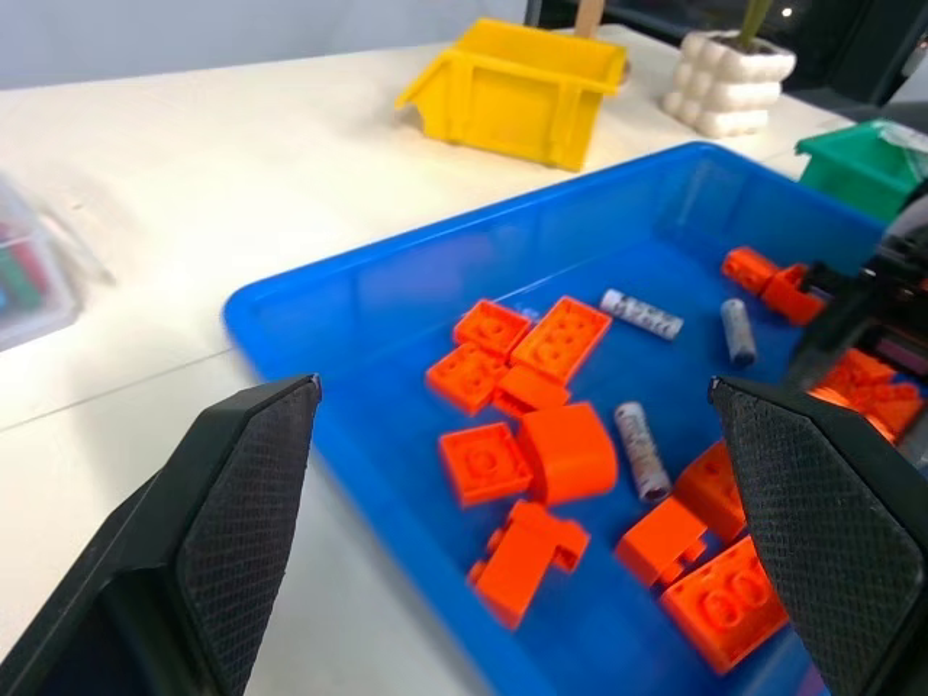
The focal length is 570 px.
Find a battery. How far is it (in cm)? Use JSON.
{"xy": [616, 303], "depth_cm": 32.2}
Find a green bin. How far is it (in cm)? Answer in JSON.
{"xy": [859, 167], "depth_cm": 36.5}
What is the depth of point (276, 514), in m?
0.080
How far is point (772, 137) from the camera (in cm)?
61.3
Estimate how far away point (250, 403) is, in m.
0.080
